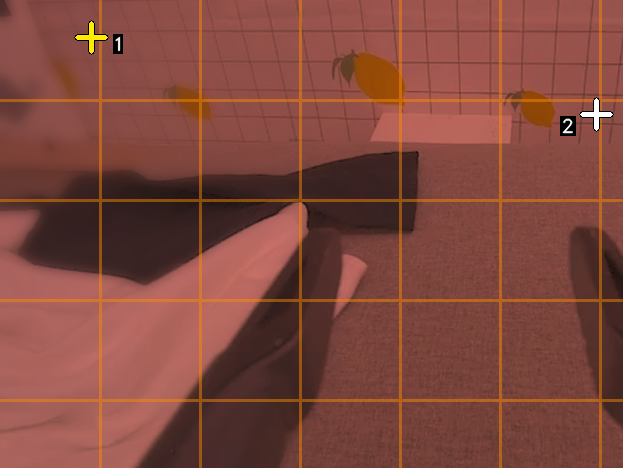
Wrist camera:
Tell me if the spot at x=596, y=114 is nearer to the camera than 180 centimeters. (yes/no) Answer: yes
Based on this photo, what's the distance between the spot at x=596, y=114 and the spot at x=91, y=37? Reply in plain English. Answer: About 84.7 centimeters apart.
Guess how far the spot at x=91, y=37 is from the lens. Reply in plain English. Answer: It's 105.4 centimeters away.
